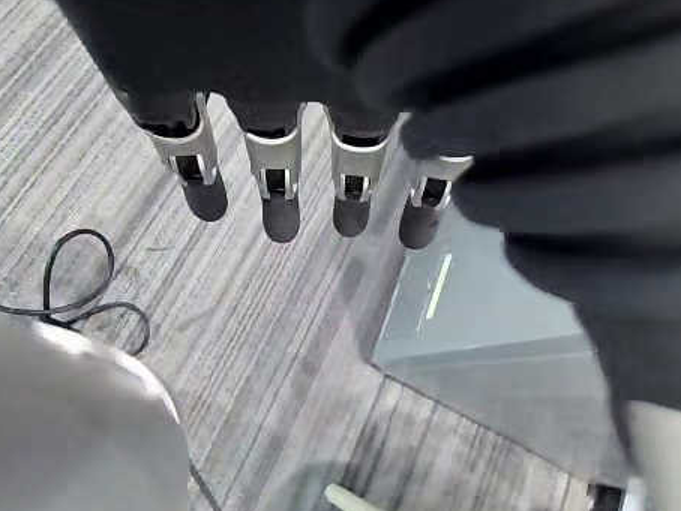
How far from the camera would you say the spot at pixel (x=534, y=444) is? Round it. -> 73 cm from the camera.
What is the depth value of the spot at pixel (x=39, y=481)? Round it. -> 15 cm or so.
Tell me the distance from the viewpoint to the spot at pixel (x=431, y=382). Round it. -> 66 cm, roughly.
From the camera's point of view, how much farther is the spot at pixel (x=93, y=366) than the spot at pixel (x=648, y=357)? Round it. -> My estimate is 9 cm.
Compute the depth of the spot at pixel (x=494, y=349) in camera coordinates. Round it. -> That's 50 cm.
depth from camera for the spot at pixel (x=254, y=429)
Round it. -> It's roughly 57 cm from the lens.
